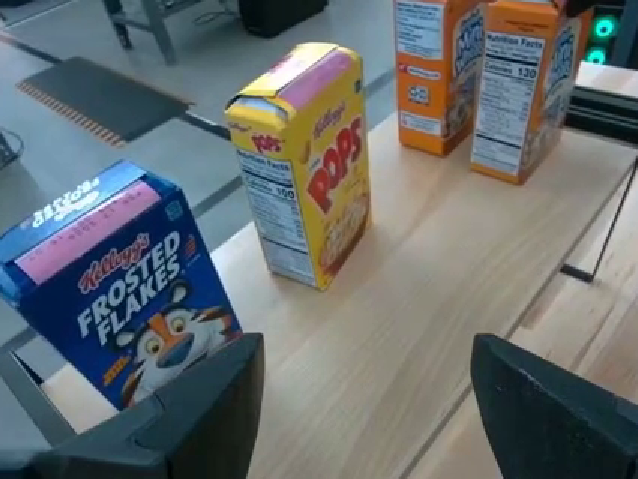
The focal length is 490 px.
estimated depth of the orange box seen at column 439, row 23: 313 mm
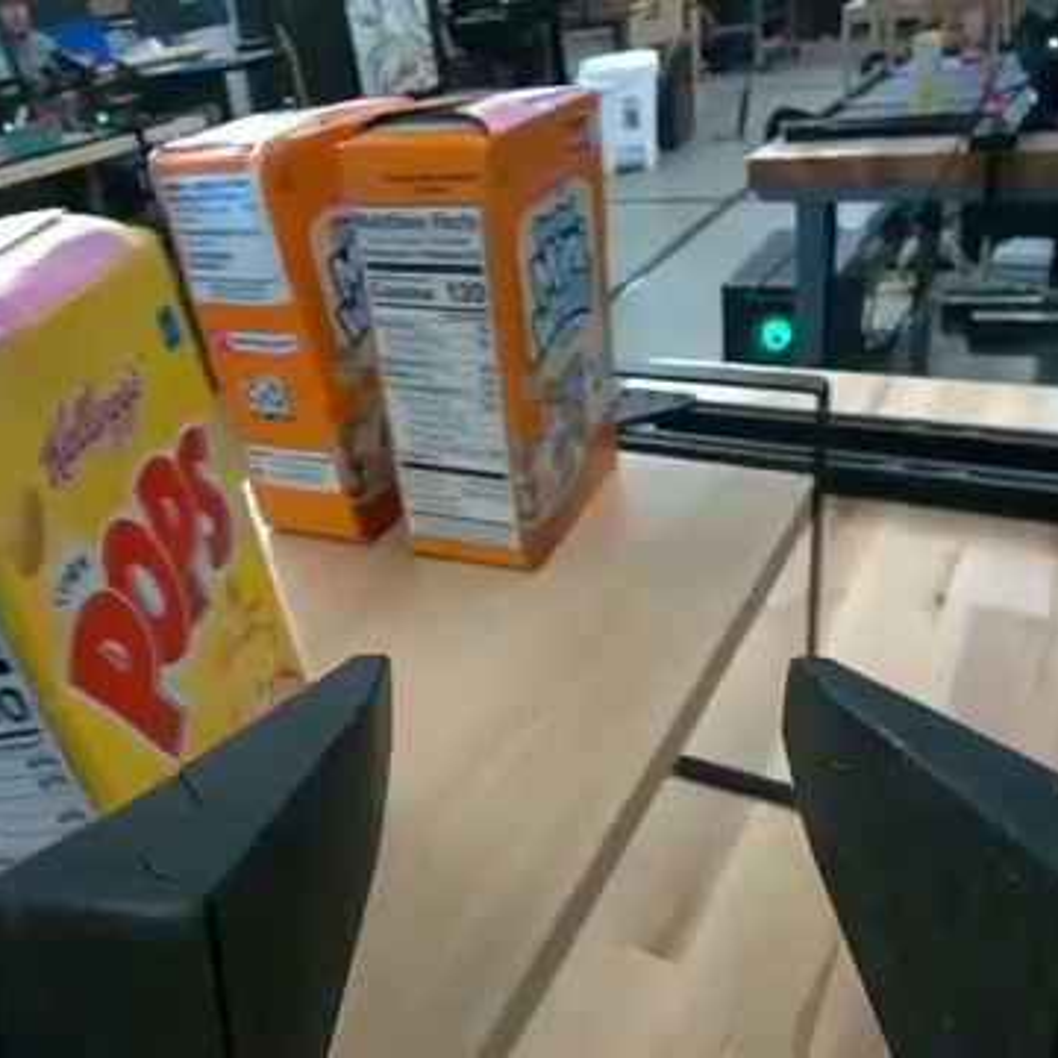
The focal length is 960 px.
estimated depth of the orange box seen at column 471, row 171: 219 mm
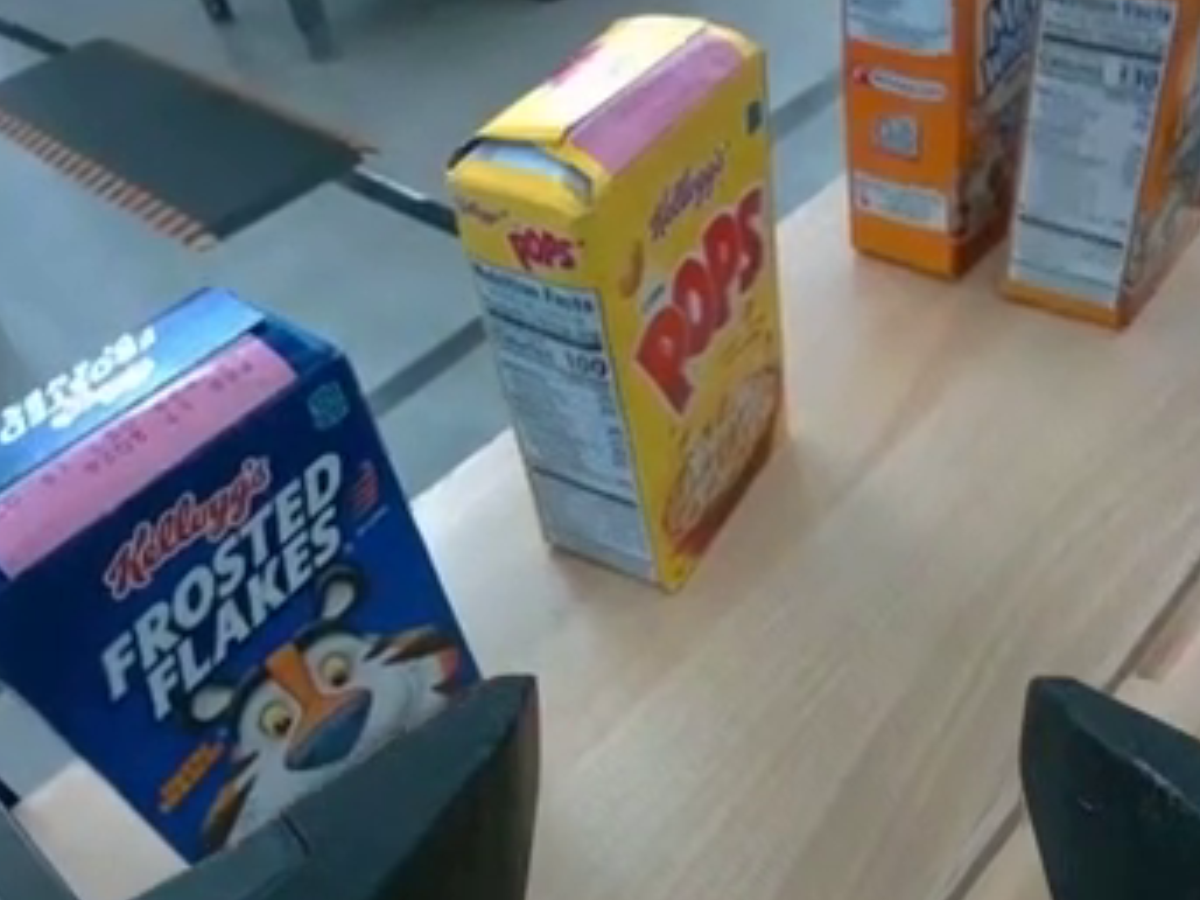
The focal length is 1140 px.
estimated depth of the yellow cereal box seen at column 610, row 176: 227 mm
